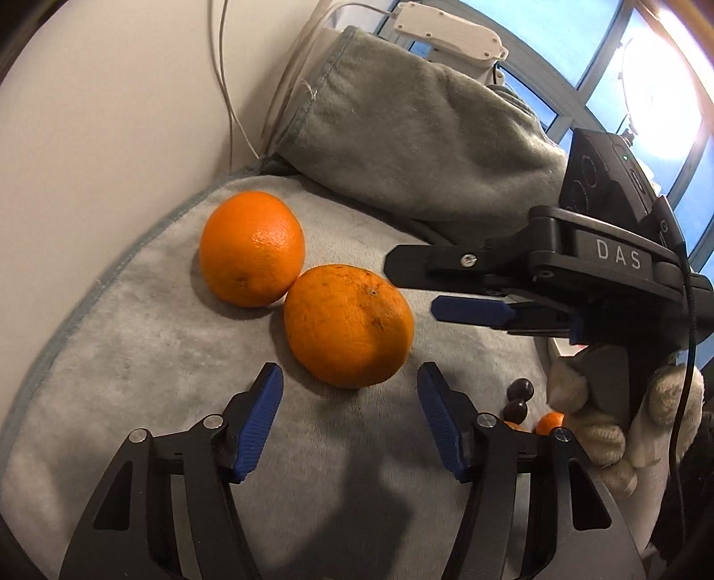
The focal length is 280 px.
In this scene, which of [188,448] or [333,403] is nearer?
[188,448]

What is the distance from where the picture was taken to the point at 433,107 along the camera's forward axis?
0.225 metres

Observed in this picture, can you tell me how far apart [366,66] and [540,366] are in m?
0.384

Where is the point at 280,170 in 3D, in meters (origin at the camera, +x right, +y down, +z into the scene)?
(-0.075, -0.134, 0.264)

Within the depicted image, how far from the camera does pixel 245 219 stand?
130 millimetres

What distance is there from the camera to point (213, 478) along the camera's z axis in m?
0.050

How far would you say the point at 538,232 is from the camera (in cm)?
6.7

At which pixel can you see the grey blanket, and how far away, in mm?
(133,357), 101 mm

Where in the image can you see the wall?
(89, 134)

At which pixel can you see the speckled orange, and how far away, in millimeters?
(349, 325), 123 millimeters

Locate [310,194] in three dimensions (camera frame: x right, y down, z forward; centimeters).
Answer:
(-4.3, -10.8, 27.4)

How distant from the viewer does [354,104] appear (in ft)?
0.728

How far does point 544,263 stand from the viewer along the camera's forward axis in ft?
0.213

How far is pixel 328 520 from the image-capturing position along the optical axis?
93mm

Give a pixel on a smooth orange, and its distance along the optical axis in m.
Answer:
(251, 248), 0.127 m

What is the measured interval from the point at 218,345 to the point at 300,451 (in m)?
0.068

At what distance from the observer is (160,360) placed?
0.356 ft

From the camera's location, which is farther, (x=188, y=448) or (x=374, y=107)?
(x=374, y=107)

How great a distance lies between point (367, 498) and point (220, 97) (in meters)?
0.290

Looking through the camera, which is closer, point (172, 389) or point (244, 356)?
point (172, 389)

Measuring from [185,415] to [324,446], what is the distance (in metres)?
0.068
